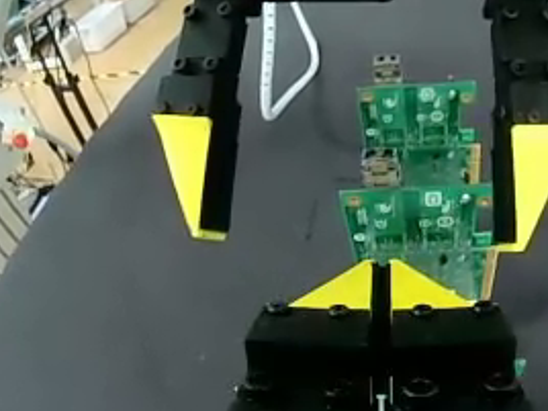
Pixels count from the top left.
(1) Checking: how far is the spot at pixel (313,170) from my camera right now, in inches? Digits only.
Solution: 15.9
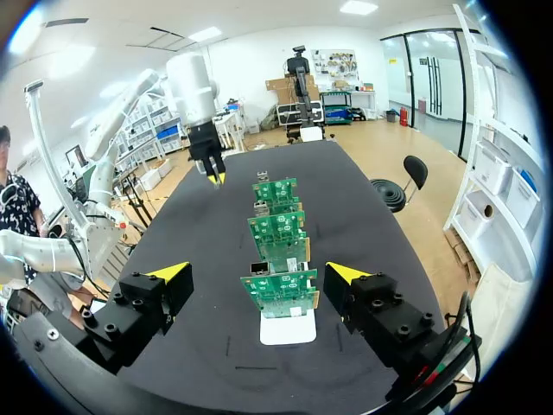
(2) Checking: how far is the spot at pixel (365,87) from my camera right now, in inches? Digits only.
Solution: 127.9
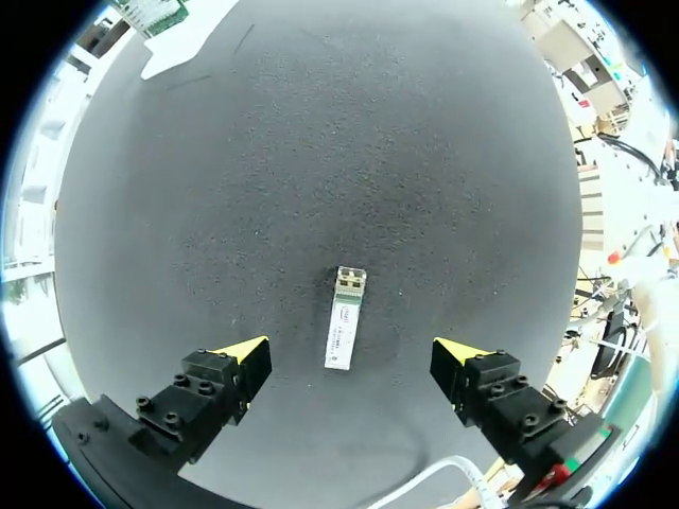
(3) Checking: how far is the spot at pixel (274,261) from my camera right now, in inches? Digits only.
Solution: 4.3
